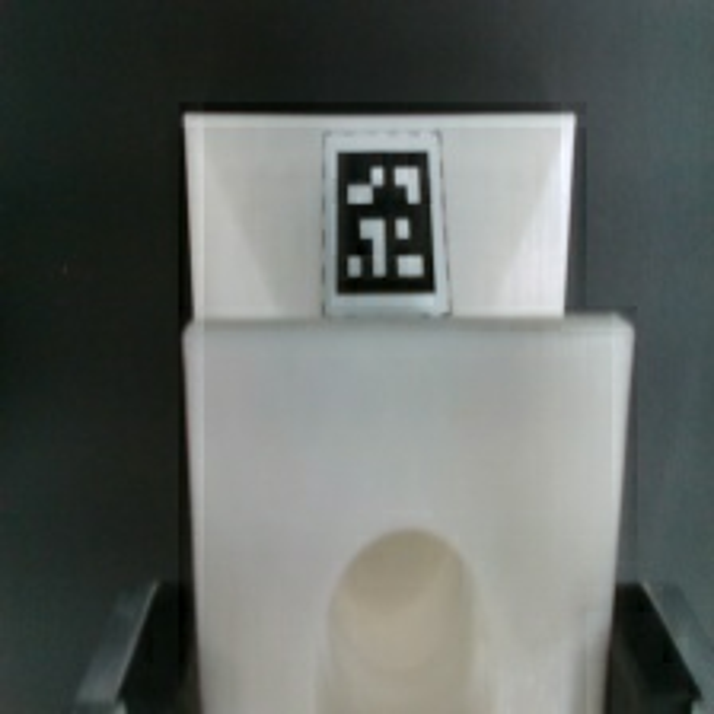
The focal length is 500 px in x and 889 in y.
Q1. How far from the camera would you say point x=693, y=71 is?
Options: 12.3 cm | 26.0 cm
A1. 12.3 cm

Q2. What depth does the camera see point x=20, y=680 at?
Options: 27.7 cm | 13.9 cm
A2. 13.9 cm

Q3. Estimate the distance that separates point x=11, y=645 and point x=27, y=129.
Options: 5.1 cm | 3.3 cm | 7.9 cm
A3. 7.9 cm

Q4. what is distance between point x=693, y=71 and point x=202, y=33
Options: 11.9 cm | 8.0 cm
A4. 11.9 cm

Q5. Please give distance of point x=473, y=192 from point x=186, y=524.
Options: 8.8 cm | 3.8 cm | 5.8 cm
A5. 8.8 cm

Q6. Estimate how far from the lens point x=202, y=33 is.
Options: 21.9 cm | 11.9 cm
A6. 11.9 cm

Q7. please estimate depth for point x=473, y=192
Options: 10.8 cm | 22.1 cm
A7. 10.8 cm

Q8. How far is point x=27, y=129 from where the picture was taken?
Options: 75.8 cm | 22.2 cm | 12.0 cm | 41.0 cm
A8. 12.0 cm

